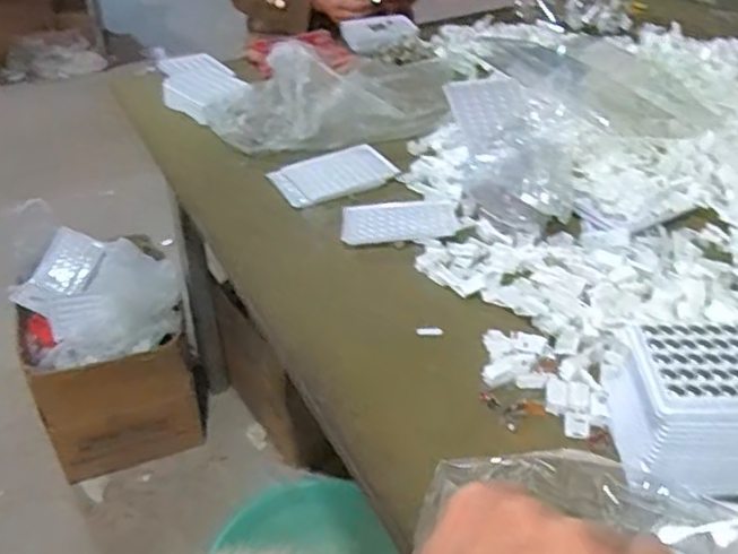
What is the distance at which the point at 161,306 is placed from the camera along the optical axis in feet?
4.46

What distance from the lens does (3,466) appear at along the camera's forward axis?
1463mm

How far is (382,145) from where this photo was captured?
3.382 ft

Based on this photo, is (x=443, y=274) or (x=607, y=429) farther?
(x=443, y=274)

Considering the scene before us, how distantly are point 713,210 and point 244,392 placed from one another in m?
1.01

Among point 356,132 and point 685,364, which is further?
point 356,132

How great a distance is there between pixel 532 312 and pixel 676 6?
3.933 ft

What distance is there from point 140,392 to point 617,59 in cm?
100.4

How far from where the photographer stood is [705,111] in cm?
95.2

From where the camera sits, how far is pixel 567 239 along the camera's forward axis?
2.638 ft

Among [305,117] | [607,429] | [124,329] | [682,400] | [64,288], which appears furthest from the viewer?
[64,288]

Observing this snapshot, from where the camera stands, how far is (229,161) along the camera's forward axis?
0.97 meters

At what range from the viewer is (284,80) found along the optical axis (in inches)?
40.89

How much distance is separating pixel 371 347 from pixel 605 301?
0.762ft

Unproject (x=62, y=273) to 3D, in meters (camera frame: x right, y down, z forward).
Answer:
(-0.606, -0.008, 1.422)

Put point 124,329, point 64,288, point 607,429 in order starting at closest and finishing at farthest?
point 607,429, point 124,329, point 64,288

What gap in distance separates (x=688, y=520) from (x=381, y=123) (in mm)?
708

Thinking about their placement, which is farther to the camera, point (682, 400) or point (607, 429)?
point (607, 429)

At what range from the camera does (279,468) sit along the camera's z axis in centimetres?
145.4

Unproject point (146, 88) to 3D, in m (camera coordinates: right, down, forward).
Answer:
(-0.351, -0.296, 1.132)

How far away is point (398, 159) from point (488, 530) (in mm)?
785

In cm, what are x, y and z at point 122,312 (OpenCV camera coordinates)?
(-45.0, 6.5, 131.3)

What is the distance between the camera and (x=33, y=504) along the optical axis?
1.42 meters
